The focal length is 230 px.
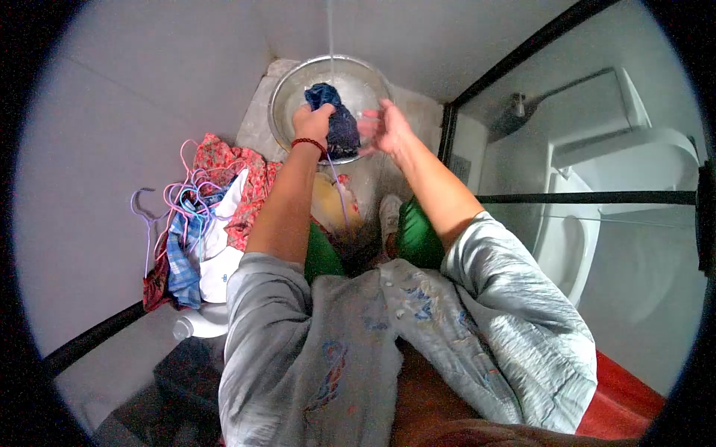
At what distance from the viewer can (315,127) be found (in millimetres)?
320

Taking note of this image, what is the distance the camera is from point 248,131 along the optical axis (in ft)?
2.311

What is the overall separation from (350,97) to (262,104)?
316mm

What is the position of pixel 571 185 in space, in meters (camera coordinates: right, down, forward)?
(0.549, -0.088, 0.419)

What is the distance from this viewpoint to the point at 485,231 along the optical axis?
0.272 metres

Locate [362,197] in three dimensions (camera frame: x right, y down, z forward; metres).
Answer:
(-0.008, -0.068, 0.762)

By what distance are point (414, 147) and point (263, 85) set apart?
698 millimetres

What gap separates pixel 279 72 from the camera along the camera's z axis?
70.2cm

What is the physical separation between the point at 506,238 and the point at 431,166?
156 mm

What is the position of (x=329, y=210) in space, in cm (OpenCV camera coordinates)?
(-10.8, -2.2, 69.0)

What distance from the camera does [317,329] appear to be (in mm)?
200

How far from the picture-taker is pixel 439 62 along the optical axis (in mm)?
729

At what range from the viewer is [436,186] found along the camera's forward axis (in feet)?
1.095

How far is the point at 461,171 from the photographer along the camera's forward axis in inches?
32.48

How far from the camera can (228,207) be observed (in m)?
0.567

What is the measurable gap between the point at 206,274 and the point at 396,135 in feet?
1.949
